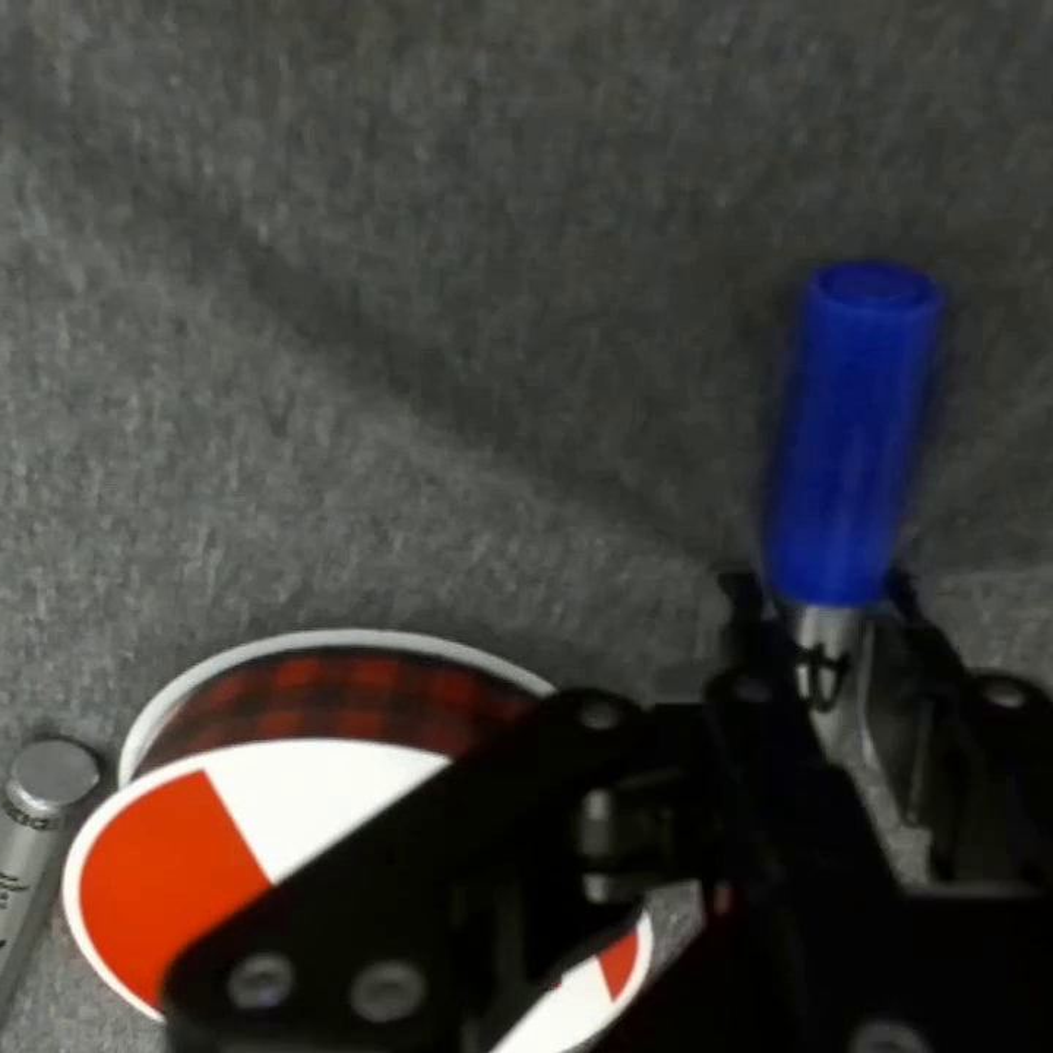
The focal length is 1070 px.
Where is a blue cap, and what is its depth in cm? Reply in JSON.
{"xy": [875, 302], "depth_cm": 13.3}
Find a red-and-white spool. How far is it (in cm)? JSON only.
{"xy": [316, 718], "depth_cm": 16.5}
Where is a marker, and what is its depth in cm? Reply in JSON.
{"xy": [50, 787], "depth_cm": 18.9}
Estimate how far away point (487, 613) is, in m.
0.175
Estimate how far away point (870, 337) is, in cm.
13.4
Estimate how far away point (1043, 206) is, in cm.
13.4
